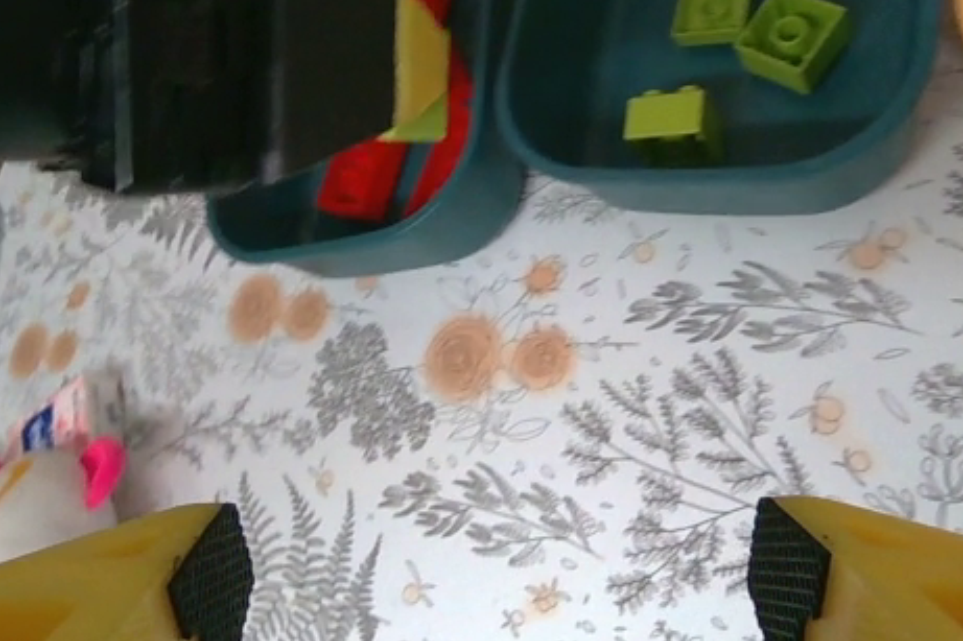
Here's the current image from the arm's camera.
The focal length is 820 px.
(1) To grab the green brick at [799, 34], should the gripper head left or right in the camera's view?
Options: left | right
Solution: right
(2) If you stood opposite the camera facing the lens, which side is the green brick at [799, 34] on, left or right?
Options: right | left
Solution: left
